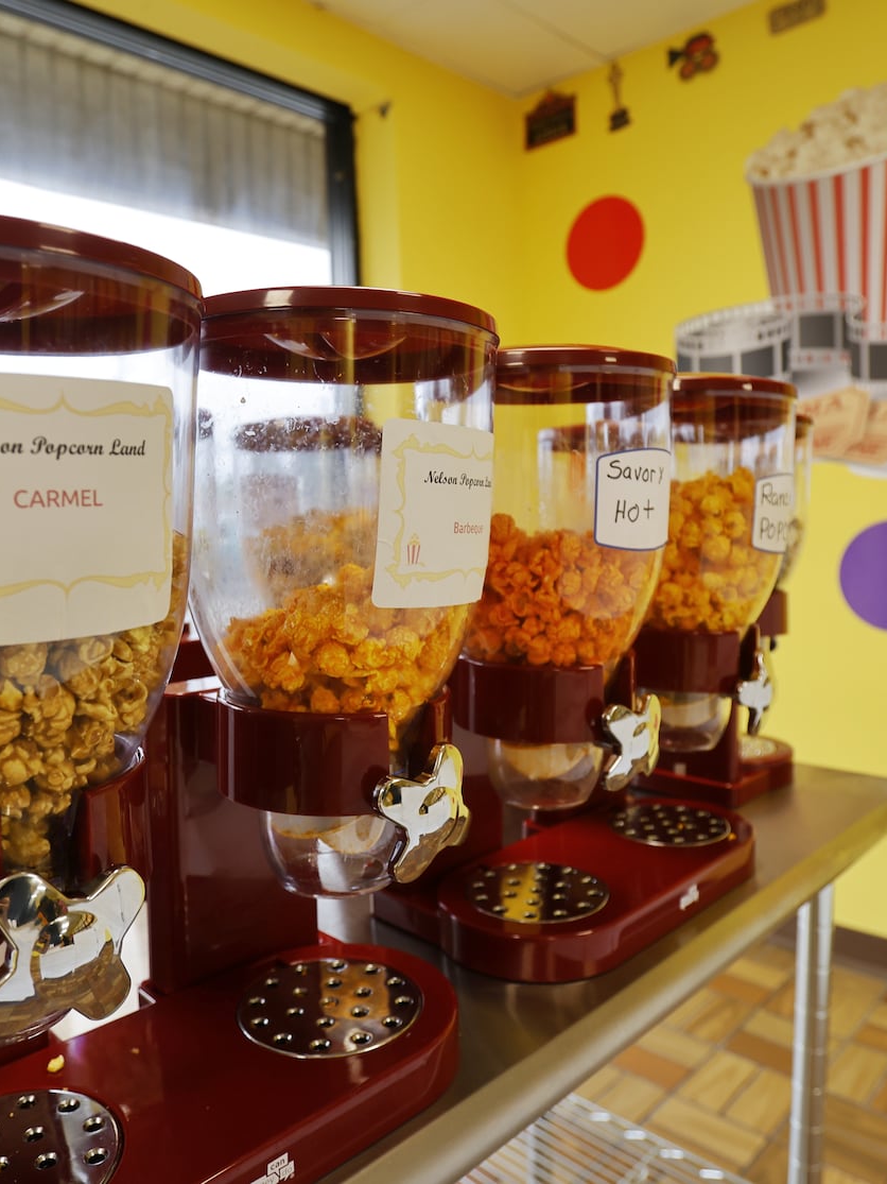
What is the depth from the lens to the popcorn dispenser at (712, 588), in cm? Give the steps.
Opposite edges: (731, 375), (709, 801)
Physical size across the view ≈ 38.5 cm
Size in pixels = √((731 − 709)² + (801 − 375)²) = 427 px
Focal length ≈ 920 px
Distance = focal length × physical size / size in pixels = 920 × 38.5 / 427 = 83.0 cm
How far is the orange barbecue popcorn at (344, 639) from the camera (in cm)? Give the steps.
Opposite edges: (249, 547), (468, 616)
Physical size across the view ≈ 12.4 cm
Size in pixels = √((468 − 249)² + (616 − 547)²) = 230 px
Distance = focal length × physical size / size in pixels = 920 × 12.4 / 230 = 49.6 cm
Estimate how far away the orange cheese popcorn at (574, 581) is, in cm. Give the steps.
Opposite edges: (484, 584), (642, 619)
Physical size across the view ≈ 11.7 cm
Size in pixels = √((642 − 484)² + (619 − 584)²) = 162 px
Distance = focal length × physical size / size in pixels = 920 × 11.7 / 162 = 66.4 cm
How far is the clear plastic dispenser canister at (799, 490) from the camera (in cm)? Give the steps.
Opposite edges: (802, 412), (782, 586)
Physical size across the view ≈ 20.2 cm
Size in pixels = √((802 − 782)² + (586 − 412)²) = 175 px
Distance = focal length × physical size / size in pixels = 920 × 20.2 / 175 = 106.2 cm
